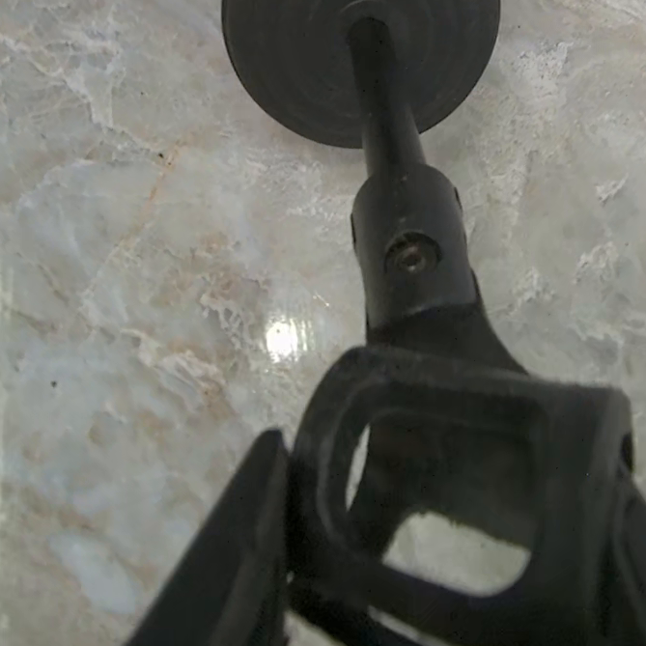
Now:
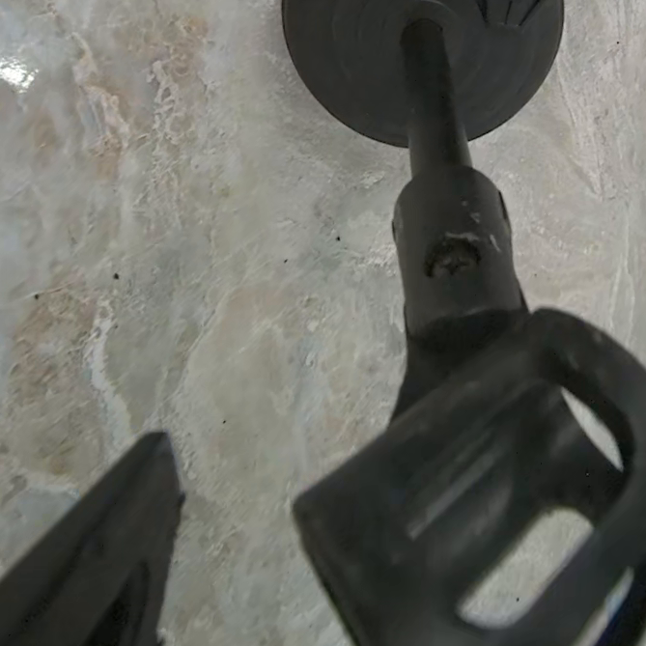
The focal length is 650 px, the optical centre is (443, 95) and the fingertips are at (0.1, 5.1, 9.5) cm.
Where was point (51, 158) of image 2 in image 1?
[171, 440]
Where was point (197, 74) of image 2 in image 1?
[243, 278]
